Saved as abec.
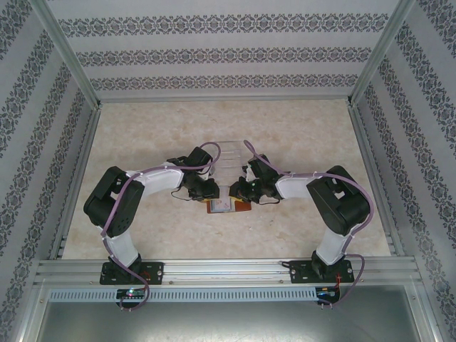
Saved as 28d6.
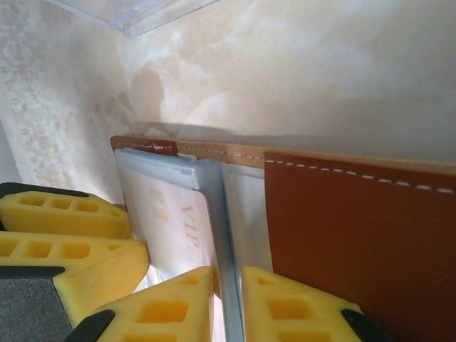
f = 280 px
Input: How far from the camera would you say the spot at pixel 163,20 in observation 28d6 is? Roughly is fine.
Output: 0.09 metres
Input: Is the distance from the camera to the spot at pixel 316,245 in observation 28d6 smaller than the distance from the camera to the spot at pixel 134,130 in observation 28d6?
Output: yes
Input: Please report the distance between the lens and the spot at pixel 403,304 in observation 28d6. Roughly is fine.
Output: 0.06 metres
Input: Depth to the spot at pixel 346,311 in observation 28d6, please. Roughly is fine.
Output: 0.06 metres
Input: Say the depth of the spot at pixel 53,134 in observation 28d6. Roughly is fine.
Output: 0.25 metres
